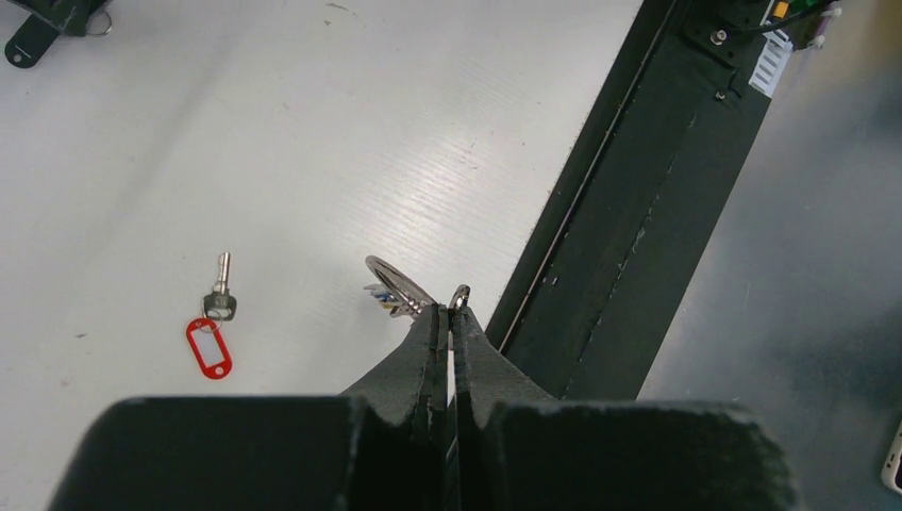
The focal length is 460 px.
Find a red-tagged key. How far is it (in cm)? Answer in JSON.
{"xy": [204, 338], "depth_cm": 35.0}
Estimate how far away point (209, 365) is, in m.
0.350
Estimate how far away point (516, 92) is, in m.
0.404
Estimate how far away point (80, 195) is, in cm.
33.9
